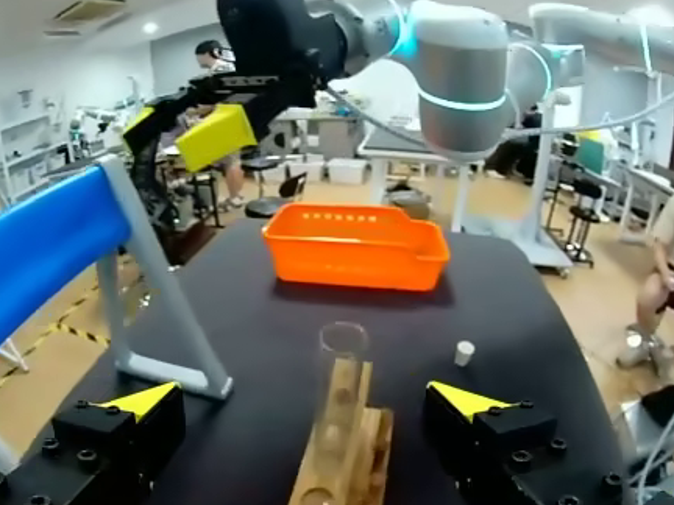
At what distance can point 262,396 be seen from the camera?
13.37 inches

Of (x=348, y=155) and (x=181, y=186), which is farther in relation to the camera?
(x=348, y=155)

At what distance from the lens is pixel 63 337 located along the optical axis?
137.1 centimetres

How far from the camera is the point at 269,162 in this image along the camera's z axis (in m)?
2.61

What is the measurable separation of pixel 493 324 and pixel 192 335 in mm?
410

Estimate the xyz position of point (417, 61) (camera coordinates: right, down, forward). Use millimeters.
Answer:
(88, -199, 298)

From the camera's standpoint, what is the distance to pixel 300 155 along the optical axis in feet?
12.79

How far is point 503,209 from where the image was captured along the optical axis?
3.19 meters

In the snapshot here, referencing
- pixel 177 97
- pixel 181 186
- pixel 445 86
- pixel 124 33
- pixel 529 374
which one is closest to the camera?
pixel 177 97

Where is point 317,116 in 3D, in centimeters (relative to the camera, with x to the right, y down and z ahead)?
(-20.6, -165.0, 376.3)

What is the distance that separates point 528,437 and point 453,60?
307 mm

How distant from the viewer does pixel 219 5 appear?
7.49 inches

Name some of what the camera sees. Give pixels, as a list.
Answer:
- test tube [337,391]

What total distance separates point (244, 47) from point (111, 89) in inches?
232.24

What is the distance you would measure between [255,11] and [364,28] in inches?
4.17

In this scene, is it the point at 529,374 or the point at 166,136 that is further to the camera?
the point at 166,136

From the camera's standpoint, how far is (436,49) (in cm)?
26.3

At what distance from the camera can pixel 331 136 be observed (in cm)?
373.1
